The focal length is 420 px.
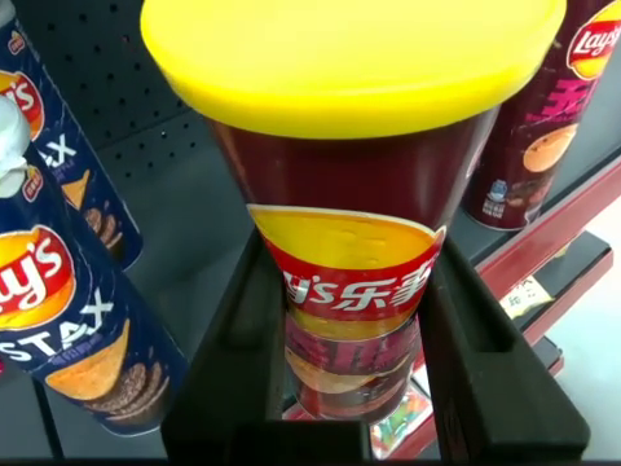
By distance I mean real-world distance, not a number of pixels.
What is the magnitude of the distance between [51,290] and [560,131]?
31.5cm

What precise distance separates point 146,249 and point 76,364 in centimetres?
19.4

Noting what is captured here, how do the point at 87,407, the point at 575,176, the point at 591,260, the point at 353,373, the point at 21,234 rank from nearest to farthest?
the point at 353,373, the point at 21,234, the point at 87,407, the point at 575,176, the point at 591,260

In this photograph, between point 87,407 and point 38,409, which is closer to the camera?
point 87,407

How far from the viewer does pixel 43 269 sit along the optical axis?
0.158 meters

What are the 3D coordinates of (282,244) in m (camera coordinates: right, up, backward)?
(-0.005, -0.002, -0.081)

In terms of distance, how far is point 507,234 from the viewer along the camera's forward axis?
34.5cm

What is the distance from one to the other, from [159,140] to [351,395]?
38.6 centimetres

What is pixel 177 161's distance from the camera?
46.3cm

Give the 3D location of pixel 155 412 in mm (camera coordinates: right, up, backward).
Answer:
(-93, -108, -249)

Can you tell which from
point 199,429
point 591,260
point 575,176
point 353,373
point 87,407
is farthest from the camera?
point 591,260

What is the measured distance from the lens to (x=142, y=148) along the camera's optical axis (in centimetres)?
43.3

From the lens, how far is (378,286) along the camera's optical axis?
8.5 cm

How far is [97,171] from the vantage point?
0.314 meters

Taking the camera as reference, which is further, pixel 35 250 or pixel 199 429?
pixel 35 250

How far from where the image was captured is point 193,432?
6.5cm

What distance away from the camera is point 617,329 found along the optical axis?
123.3 cm

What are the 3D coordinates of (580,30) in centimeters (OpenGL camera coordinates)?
(15.4, 11.6, -23.8)

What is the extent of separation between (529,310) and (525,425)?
0.783 m

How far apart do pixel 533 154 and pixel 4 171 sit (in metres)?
0.310

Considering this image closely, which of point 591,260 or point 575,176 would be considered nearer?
point 575,176

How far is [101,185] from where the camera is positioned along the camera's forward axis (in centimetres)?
32.0

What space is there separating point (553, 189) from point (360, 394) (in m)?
0.334
